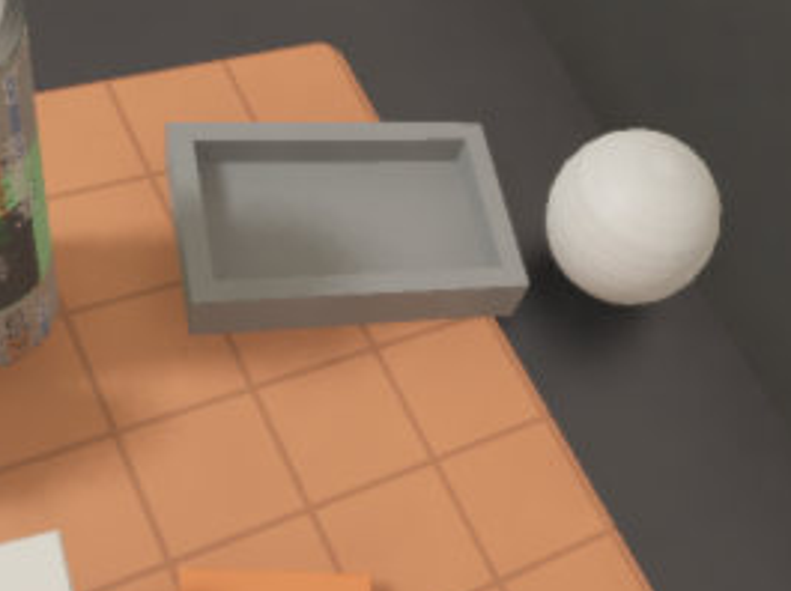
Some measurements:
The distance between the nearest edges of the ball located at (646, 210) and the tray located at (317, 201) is 1.5 centimetres.
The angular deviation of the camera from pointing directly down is 35°.
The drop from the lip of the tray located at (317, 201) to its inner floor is 1.3 centimetres.
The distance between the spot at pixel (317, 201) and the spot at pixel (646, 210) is 12.4 centimetres.
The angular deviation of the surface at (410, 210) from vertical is 90°.
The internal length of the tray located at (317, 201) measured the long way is 10.6 centimetres.
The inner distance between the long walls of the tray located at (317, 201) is 6.1 centimetres.
